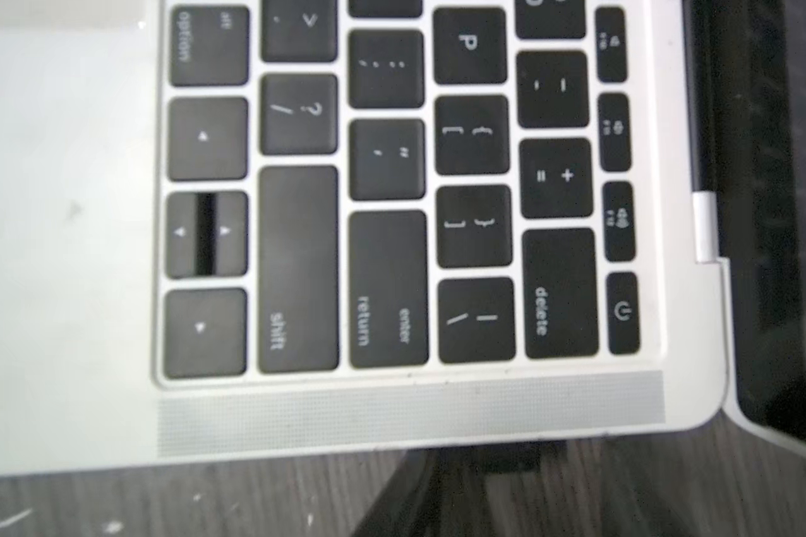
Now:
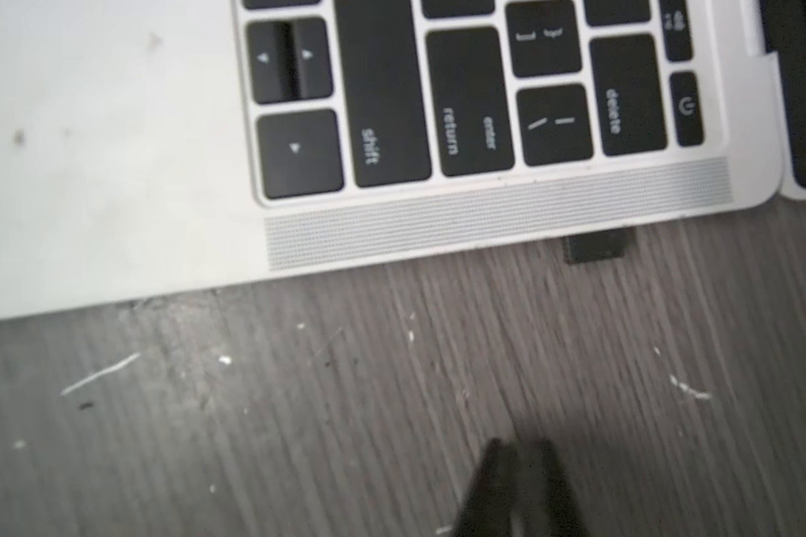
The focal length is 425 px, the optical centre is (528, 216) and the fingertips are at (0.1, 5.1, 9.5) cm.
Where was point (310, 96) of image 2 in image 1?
[223, 274]
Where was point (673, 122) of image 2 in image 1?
[606, 326]
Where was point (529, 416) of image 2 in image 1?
out of view
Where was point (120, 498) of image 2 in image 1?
out of view
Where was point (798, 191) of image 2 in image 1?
[739, 417]
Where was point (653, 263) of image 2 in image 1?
[579, 463]
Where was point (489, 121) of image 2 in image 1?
[406, 313]
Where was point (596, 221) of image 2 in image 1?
[511, 432]
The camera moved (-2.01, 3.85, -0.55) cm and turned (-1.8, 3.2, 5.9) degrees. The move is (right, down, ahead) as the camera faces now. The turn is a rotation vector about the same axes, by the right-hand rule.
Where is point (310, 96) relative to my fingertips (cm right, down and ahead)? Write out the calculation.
Same point in image 1: (223, 274)
Lens distortion: small
Without the rotation = (223, 274) rotated by (1.8, -3.2, -5.9) degrees = (195, 296)
Parallax in y = 296 - 96 = 200 px
Pixels from centre = 296 - 216 = 80 px
Depth = (focal length × move down - pixels from centre × move ahead) / parallax = (425 × 3.85 - 80 × (-0.55)) / 200 = (1636.25 - (-44)) / 200 = 1680.25 / 200 = 8.4 cm
Right of the camera ≈ -4.3 cm
Down from the camera ≈ -2.2 cm
From the fingertips = (right, down, depth) - fingertips = (-4.3, -2.2, 8.4) - (0.1, 5.1, 9.5) = (-4.4, -7.3, -1.1) cm
Would closing now pinch that exact spot? no
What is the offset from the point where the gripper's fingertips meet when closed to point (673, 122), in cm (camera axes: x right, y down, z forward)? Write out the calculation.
Same point in image 1: (606, 326)
Lens distortion: small
Without the rotation = (606, 326) rotated by (1.8, -3.2, -5.9) degrees = (591, 304)
Parallax in y = 304 - 122 = 182 px
Pixels from centre = 304 - 216 = 88 px
Depth = (focal length × move down - pixels from centre × move ahead) / parallax = (425 × 3.85 - 88 × (-0.55)) / 182 = (1636.25 - (-48.4)) / 182 = 1684.65 / 182 = 9.3 cm
Right of the camera ≈ 3.2 cm
Down from the camera ≈ -1.9 cm
From the fingertips = (right, down, depth) - fingertips = (3.2, -1.9, 9.3) - (0.1, 5.1, 9.5) = (3.1, -7.0, -0.2) cm
Would closing now pinch that exact spot? no
